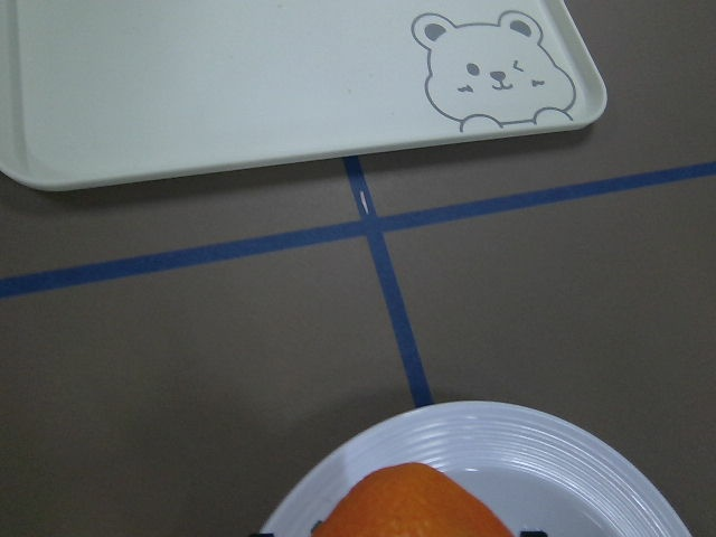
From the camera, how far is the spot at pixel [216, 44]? about 31.9 centimeters
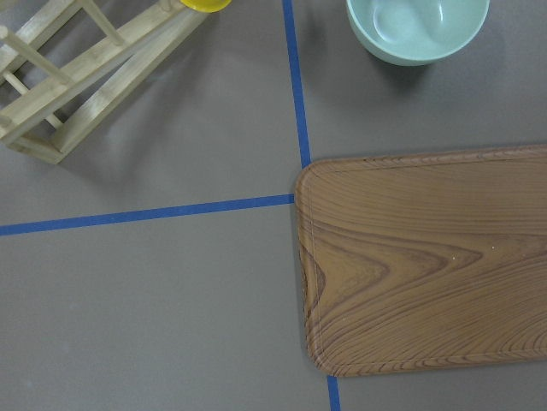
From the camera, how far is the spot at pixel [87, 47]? about 41.4 centimeters
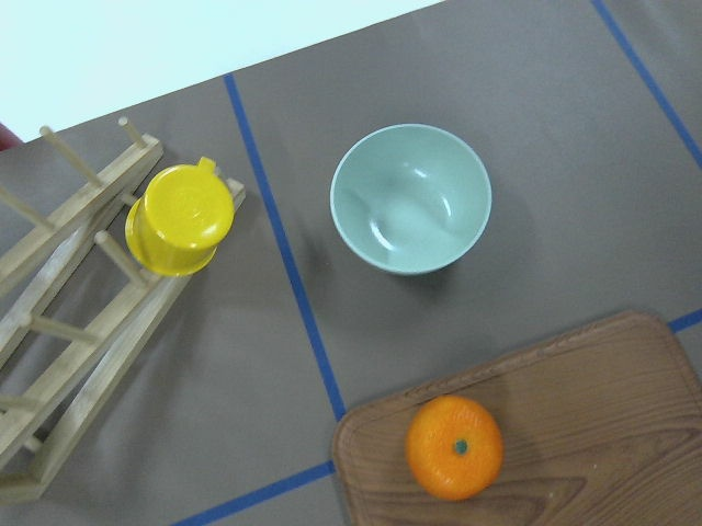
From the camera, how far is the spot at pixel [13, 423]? about 35.3 centimeters
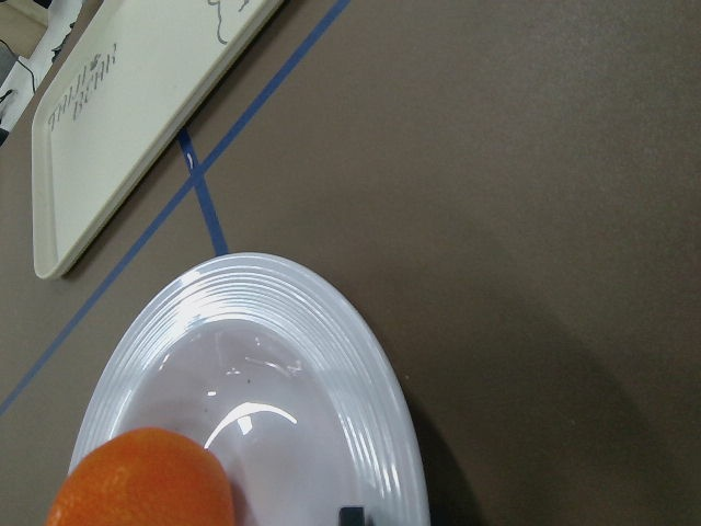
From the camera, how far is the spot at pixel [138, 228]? about 36.8 centimeters
